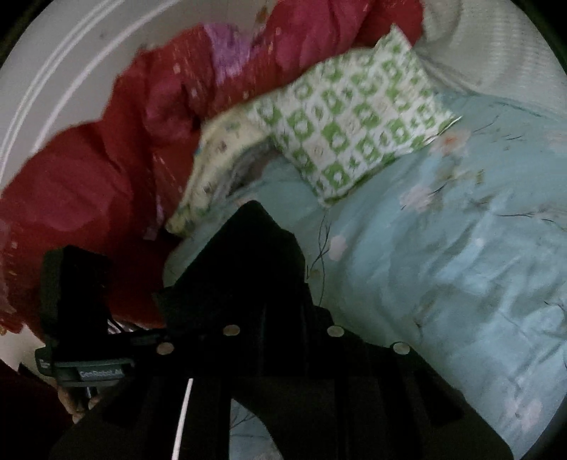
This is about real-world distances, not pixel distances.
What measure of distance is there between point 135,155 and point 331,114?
1.059 ft

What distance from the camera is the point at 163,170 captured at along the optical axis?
1.098ft

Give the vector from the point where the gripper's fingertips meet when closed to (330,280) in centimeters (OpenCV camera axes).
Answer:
(5.7, 2.0, 12.2)

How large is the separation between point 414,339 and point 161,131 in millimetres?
459

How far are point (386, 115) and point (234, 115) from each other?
261mm

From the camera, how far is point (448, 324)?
144 mm

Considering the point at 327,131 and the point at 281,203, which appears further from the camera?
the point at 281,203

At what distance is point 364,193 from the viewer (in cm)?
30.6

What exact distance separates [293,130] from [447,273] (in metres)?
0.29

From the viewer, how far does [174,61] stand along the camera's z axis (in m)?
0.26

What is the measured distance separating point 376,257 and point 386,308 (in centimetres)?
6.4

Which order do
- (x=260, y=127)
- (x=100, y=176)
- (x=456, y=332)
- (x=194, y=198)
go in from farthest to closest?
1. (x=194, y=198)
2. (x=260, y=127)
3. (x=100, y=176)
4. (x=456, y=332)

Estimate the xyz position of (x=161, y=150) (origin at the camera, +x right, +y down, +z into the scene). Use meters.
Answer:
(-0.211, -0.146, 0.322)

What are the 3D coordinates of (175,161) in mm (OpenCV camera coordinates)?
(-191, -131, 346)

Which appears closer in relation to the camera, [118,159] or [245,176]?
[118,159]

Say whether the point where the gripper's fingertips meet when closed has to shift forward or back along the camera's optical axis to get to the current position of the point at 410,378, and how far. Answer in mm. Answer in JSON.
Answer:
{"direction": "back", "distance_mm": 79}

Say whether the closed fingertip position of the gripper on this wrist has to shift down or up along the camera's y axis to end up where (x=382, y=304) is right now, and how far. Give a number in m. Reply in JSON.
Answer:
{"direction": "down", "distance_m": 0.037}

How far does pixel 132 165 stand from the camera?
276 millimetres

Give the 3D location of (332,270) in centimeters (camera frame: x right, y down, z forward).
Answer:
(6.2, 4.5, 25.7)

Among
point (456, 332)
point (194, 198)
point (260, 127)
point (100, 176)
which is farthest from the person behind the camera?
point (194, 198)

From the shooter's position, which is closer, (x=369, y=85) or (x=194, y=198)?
(x=369, y=85)

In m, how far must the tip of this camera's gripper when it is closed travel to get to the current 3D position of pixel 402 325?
0.14

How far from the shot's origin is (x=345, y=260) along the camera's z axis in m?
0.26

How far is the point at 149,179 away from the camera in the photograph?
0.32 m

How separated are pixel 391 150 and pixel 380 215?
132mm

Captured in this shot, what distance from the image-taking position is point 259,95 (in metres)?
0.32

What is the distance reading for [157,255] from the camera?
388 millimetres
